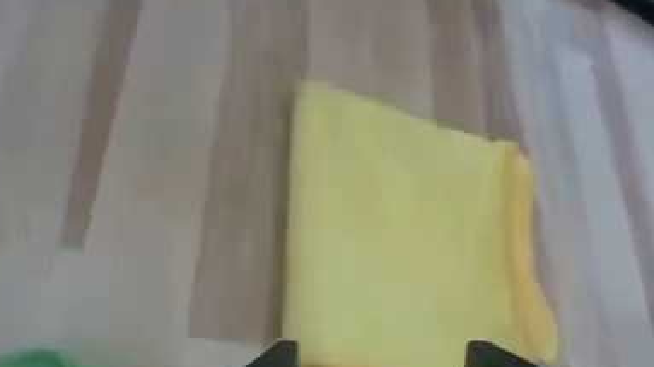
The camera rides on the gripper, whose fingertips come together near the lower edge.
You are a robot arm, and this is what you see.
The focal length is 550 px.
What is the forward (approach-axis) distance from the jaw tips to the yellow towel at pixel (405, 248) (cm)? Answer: 17.9 cm
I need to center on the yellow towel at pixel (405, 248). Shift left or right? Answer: right
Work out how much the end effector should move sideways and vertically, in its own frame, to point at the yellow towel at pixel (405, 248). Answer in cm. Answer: right: 2.9 cm and down: 3.8 cm
